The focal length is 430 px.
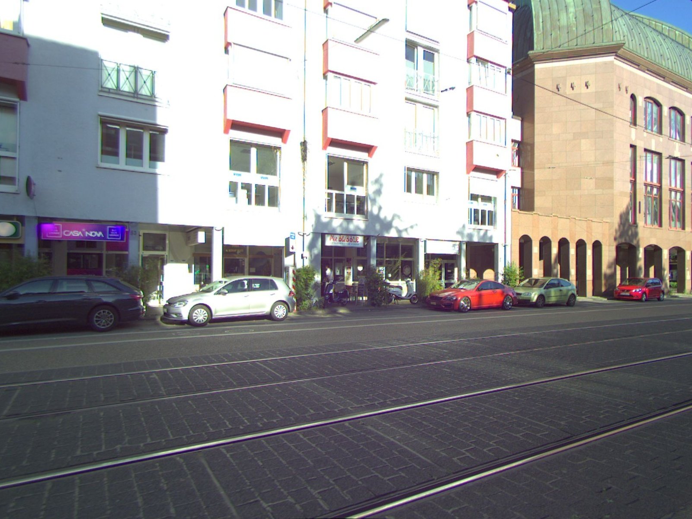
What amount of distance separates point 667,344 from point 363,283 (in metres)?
11.8

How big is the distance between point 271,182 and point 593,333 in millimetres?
12069

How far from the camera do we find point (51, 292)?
1104 centimetres

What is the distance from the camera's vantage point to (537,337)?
9440 mm

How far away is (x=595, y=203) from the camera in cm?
2909

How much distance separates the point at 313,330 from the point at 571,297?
17.0 m

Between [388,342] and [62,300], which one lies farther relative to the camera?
[62,300]

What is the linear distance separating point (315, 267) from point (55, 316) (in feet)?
30.4

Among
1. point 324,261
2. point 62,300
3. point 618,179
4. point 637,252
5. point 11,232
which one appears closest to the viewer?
point 62,300

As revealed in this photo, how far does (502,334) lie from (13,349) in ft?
34.4

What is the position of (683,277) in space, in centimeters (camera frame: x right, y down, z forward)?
(2725, 140, 3469)

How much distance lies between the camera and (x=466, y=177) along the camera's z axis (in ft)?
73.5

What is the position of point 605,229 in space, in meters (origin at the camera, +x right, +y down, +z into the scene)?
(17.52, -1.98, 28.92)

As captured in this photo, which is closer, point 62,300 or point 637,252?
point 62,300

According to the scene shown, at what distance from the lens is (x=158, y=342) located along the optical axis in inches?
372

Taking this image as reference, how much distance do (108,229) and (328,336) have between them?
28.6ft

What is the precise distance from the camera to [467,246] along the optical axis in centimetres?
2636

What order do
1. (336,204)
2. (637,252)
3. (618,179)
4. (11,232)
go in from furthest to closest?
(637,252) > (618,179) > (336,204) > (11,232)

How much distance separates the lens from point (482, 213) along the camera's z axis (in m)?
25.1

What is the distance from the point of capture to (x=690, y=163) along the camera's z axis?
36.2 metres

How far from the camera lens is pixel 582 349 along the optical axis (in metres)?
8.12

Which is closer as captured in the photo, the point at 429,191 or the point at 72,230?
the point at 72,230

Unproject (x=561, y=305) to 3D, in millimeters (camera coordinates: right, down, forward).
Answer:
(10562, 2200, 20990)
